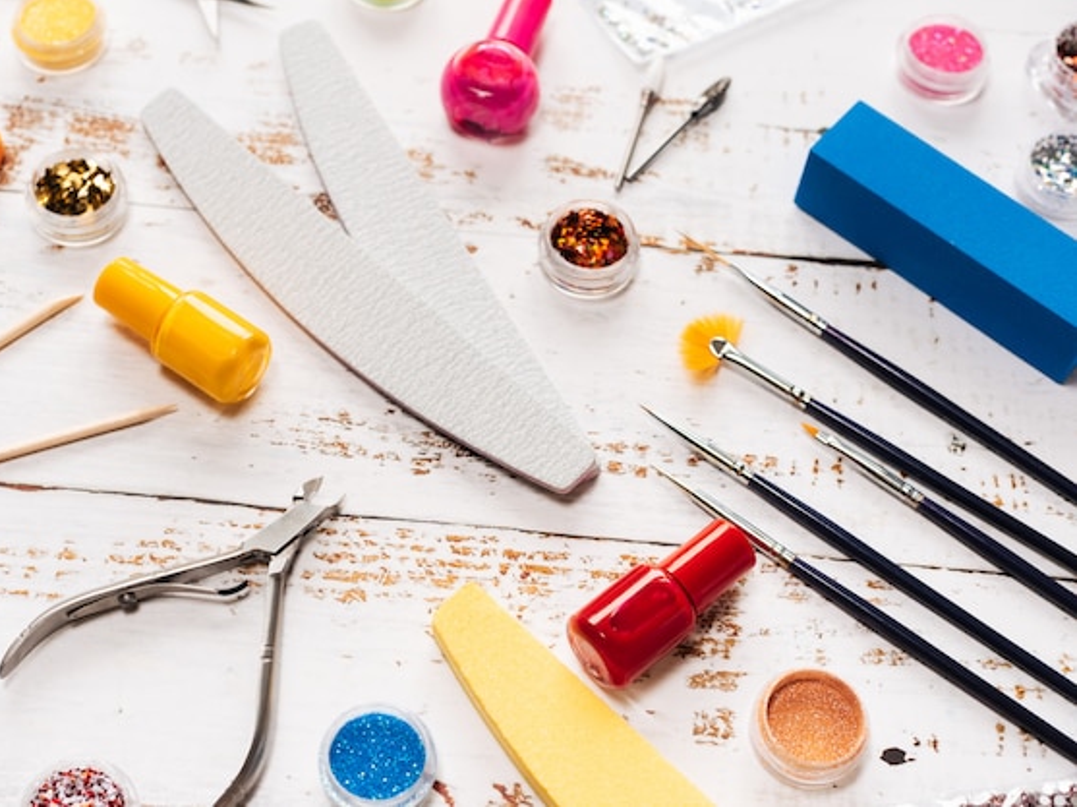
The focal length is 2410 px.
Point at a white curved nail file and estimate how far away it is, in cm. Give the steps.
Position in the image: (362, 306)
Endpoints: (142, 117), (575, 484)
Apparent span = sqrt((575 - 142)^2 + (484 - 117)^2) = 568 px
Real span ≈ 17.0 cm
Depth = focal length * real span / apparent span = 2410 * 17.0 / 568 = 72.1 cm
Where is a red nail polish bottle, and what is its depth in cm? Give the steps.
Position in the image: (656, 604)
Endpoints: (582, 664), (743, 535)
Apparent span = sqrt((743 - 582)^2 + (664 - 535)^2) = 206 px
Real span ≈ 5.7 cm
Depth = focal length * real span / apparent span = 2410 * 5.7 / 206 = 66.7 cm
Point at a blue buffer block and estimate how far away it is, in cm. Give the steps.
Position in the image: (948, 235)
Endpoints: (820, 138), (1076, 331)
Apparent span = sqrt((1076 - 820)^2 + (331 - 138)^2) = 321 px
Real span ≈ 9.6 cm
Depth = focal length * real span / apparent span = 2410 * 9.6 / 321 = 72.1 cm
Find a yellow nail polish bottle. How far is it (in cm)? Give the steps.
Position in the image: (186, 329)
Endpoints: (101, 273), (260, 380)
Apparent span = sqrt((260 - 101)^2 + (380 - 273)^2) = 192 px
Real span ≈ 5.6 cm
Depth = focal length * real span / apparent span = 2410 * 5.6 / 192 = 70.3 cm
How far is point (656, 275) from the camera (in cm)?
73.6
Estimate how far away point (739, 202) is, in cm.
75.1
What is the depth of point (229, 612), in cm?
67.7
